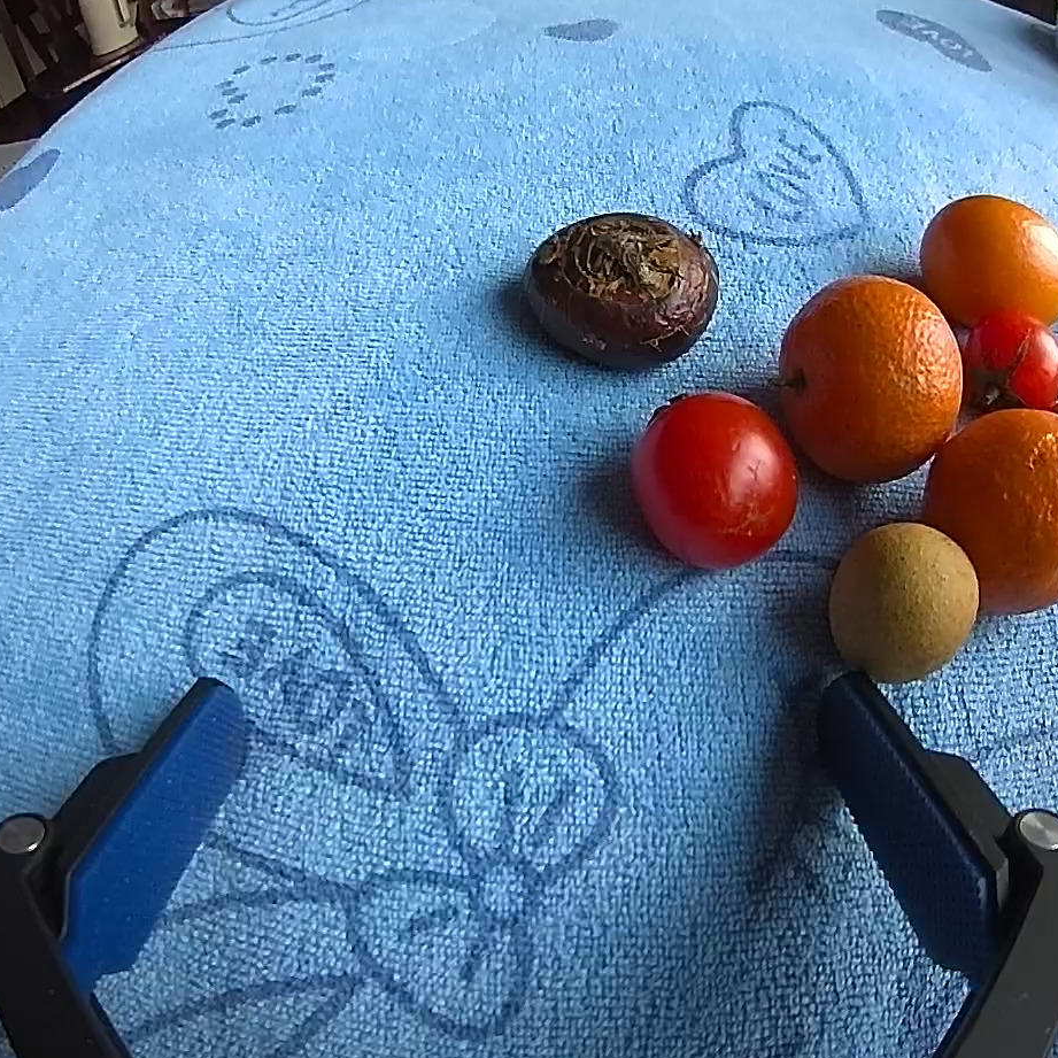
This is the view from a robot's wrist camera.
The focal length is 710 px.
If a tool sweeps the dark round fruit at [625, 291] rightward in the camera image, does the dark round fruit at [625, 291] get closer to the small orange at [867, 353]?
yes

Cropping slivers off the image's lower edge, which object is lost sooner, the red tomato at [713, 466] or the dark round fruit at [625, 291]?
the red tomato

